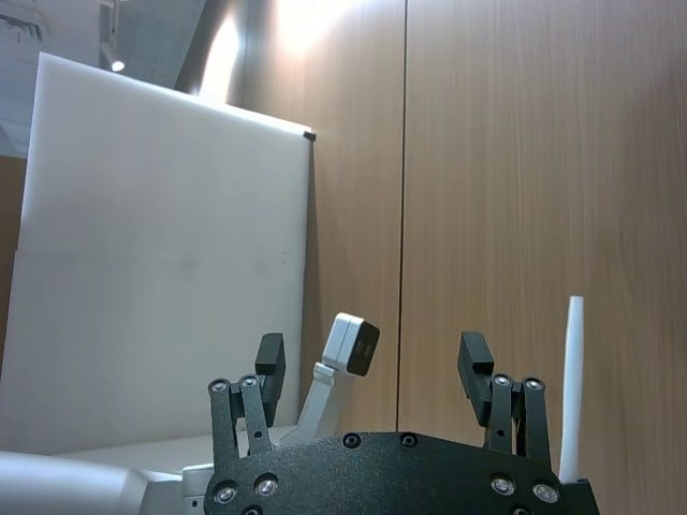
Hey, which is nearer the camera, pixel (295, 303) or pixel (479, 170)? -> Pixel (479, 170) is in front.
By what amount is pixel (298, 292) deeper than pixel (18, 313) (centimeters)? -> Pixel (298, 292) is farther by 27.0cm.
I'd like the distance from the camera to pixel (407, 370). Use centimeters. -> 64.4cm.
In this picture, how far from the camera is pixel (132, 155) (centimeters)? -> The depth is 86.0cm.
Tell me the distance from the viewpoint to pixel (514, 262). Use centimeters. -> 48.3cm from the camera.
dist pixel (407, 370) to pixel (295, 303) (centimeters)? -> I get 43.0cm.
